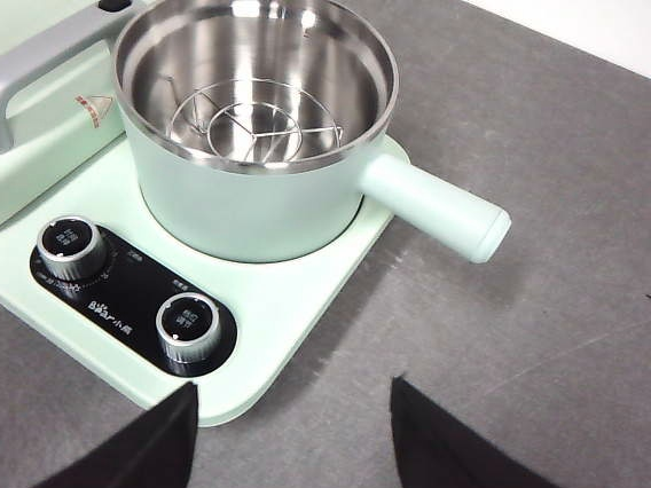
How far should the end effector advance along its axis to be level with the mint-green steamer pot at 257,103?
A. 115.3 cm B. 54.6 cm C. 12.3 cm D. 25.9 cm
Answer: D
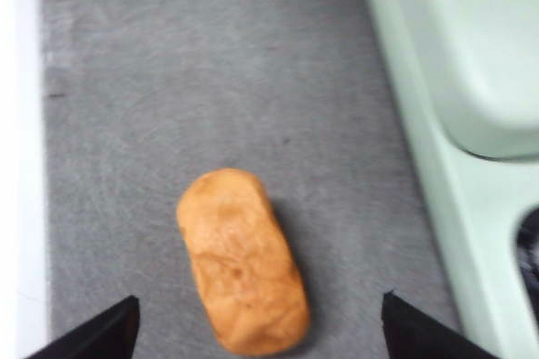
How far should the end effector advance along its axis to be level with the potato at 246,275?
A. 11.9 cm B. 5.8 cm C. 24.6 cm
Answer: B
